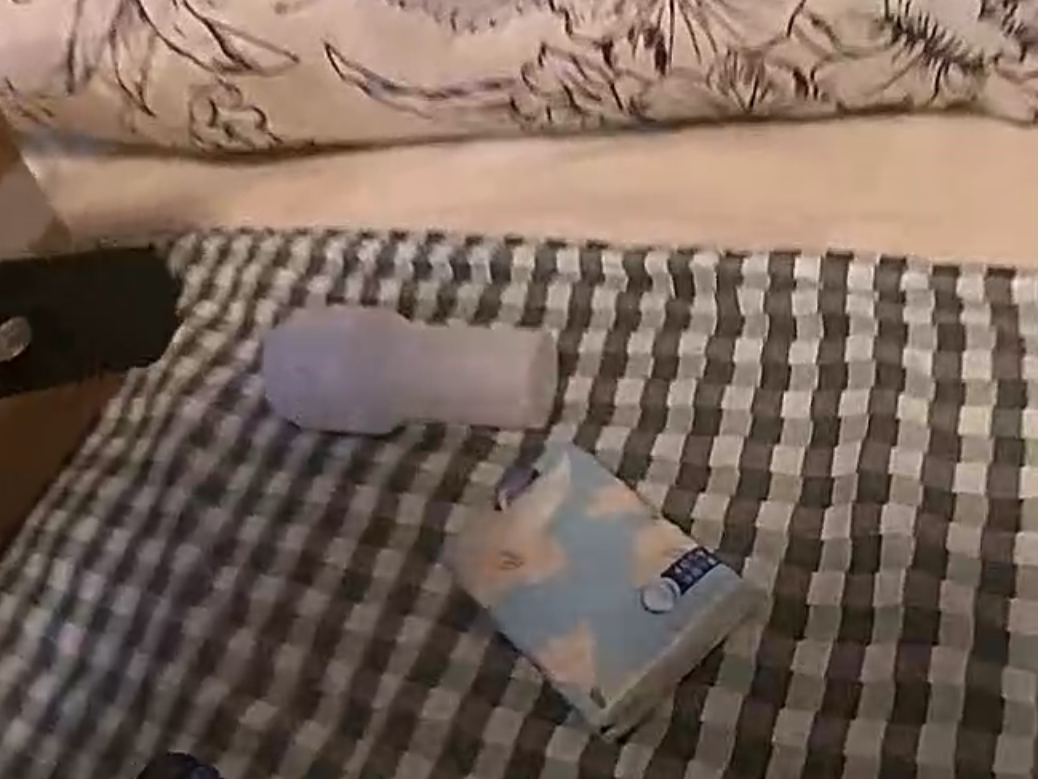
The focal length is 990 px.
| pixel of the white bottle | x=410, y=370 |
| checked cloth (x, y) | x=970, y=770 |
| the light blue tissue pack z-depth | 25.1 cm. |
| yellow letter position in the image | No yellow letter in view. |
